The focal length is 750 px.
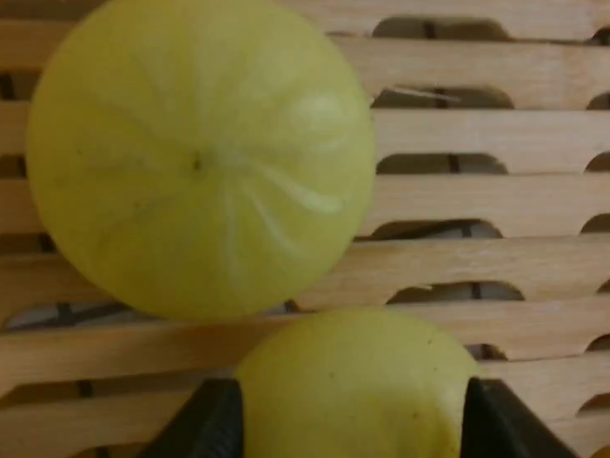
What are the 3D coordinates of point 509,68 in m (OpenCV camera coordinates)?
(0.043, -0.034, 0.156)

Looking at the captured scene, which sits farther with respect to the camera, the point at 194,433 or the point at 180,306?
the point at 180,306

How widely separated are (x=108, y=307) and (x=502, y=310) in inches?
3.18

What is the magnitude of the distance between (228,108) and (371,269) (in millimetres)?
54

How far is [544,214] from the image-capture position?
0.160 meters

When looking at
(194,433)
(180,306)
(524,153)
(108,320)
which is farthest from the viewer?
(524,153)

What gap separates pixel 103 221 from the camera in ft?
0.360

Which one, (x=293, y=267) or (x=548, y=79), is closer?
(x=293, y=267)

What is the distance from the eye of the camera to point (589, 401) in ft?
0.546

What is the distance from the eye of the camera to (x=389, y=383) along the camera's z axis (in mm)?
112

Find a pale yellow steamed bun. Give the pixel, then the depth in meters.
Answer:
(353, 419), 0.109 meters

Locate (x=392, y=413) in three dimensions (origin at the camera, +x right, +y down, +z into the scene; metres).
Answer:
(0.013, 0.028, 0.111)

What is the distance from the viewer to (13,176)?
131 millimetres

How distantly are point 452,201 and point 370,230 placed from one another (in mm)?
19

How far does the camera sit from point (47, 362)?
0.133 meters

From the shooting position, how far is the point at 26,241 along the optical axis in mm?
132

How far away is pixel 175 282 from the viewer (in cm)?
11.3

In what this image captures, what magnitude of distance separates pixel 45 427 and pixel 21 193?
42 mm
